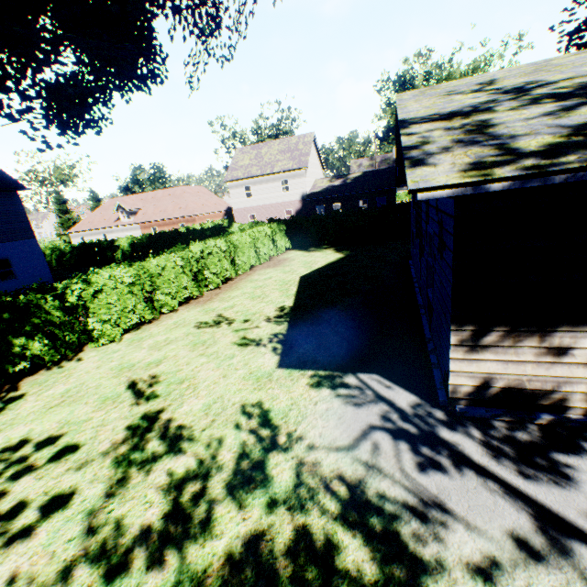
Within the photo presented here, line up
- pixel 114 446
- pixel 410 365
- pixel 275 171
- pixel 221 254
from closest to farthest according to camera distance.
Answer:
pixel 114 446 → pixel 410 365 → pixel 221 254 → pixel 275 171

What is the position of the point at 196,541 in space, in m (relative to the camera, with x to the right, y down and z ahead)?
(-1.14, 2.92, 3.46)

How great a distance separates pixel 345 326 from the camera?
27.6ft

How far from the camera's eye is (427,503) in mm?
3504

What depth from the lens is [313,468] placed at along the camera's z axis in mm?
4176

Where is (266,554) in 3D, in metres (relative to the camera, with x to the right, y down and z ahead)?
(-0.30, 2.87, 3.23)

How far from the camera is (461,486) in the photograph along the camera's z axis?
3645 millimetres

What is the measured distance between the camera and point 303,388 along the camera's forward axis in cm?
596

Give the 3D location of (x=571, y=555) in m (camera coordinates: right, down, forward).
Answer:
(2.72, 2.56, 2.87)

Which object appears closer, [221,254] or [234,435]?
[234,435]

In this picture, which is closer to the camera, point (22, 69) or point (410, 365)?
point (410, 365)

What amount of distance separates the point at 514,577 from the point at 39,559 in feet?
17.0

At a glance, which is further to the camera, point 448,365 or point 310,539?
point 448,365

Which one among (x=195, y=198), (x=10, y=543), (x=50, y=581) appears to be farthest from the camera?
(x=195, y=198)

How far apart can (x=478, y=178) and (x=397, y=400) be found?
399cm

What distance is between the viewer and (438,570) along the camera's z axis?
2.90m

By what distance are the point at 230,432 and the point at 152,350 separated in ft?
15.6

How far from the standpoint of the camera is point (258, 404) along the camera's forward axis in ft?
18.6

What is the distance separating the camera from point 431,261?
21.3 feet

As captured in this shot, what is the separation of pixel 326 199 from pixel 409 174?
3313 centimetres

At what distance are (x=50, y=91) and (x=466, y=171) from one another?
13.9 meters

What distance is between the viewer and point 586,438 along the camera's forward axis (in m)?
4.03

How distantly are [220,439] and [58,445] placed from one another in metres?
3.10
